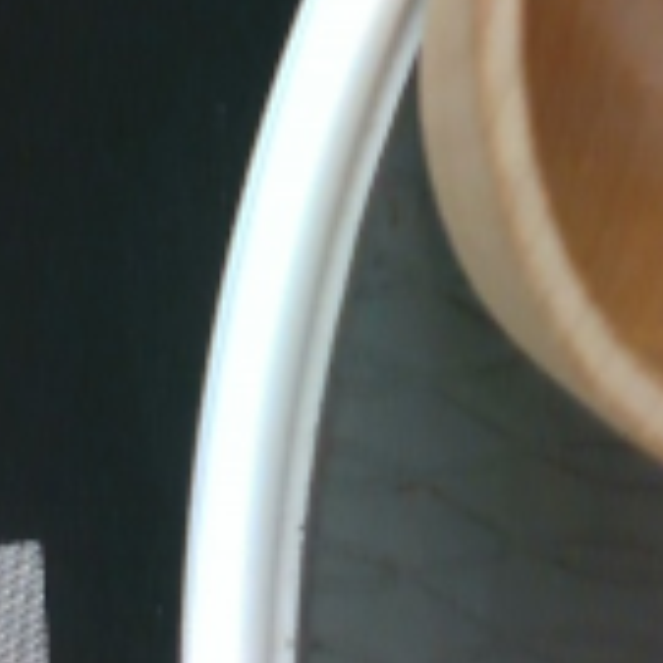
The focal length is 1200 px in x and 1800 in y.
distance from camera to the spot at column 159, row 454 (cm)	36.5
camera-to-spot at column 360, row 483 distance (cm)	18.6
the spot at column 518, row 233–the spot at column 581, row 248 distance (cm)	5.6
